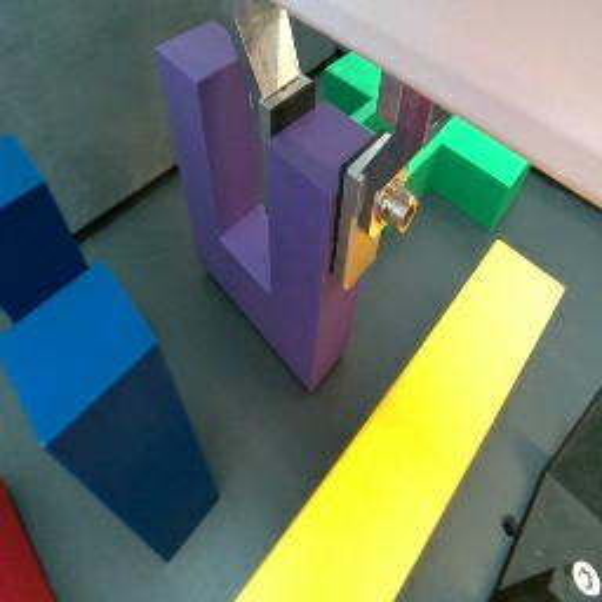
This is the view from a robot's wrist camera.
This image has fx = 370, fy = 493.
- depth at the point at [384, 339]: 214 millimeters
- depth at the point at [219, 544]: 163 millimeters
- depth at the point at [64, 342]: 93 millimeters
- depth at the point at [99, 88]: 249 millimeters
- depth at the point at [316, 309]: 158 millimeters
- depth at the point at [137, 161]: 264 millimeters
